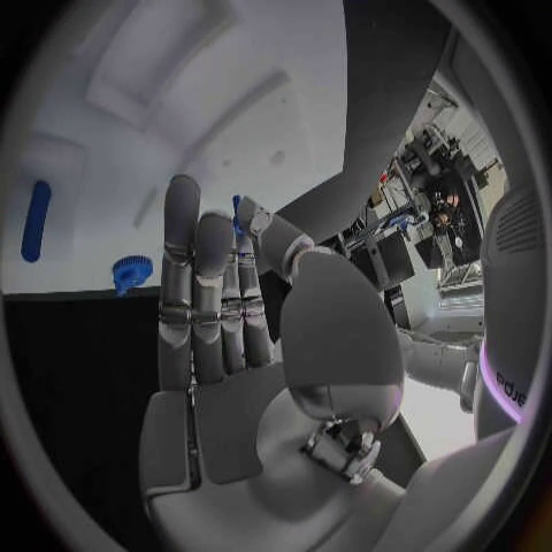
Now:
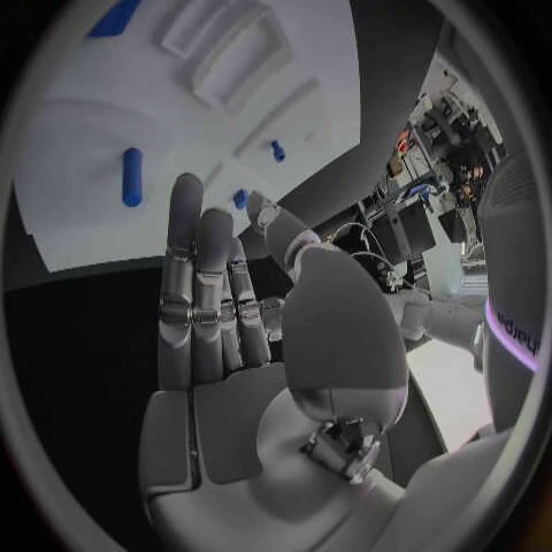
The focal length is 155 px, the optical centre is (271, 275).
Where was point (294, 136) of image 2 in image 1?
[257, 154]
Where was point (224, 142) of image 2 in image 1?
[156, 161]
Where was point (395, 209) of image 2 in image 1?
[373, 240]
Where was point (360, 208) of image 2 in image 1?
[339, 239]
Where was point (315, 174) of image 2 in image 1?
[288, 204]
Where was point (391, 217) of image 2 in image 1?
[370, 248]
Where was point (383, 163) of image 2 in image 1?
[367, 193]
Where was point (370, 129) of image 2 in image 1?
[357, 154]
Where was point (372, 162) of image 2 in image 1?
[354, 193]
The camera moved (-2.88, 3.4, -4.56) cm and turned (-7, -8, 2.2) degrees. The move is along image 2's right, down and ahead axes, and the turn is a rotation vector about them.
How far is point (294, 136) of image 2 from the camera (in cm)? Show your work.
Match in image 1: (257, 154)
Lens distortion: too large to triangulate
Depth by eye: about 16.0 cm
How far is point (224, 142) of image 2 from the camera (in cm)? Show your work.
Match in image 1: (156, 161)
Lens distortion: too large to triangulate
Depth by eye: about 13.4 cm
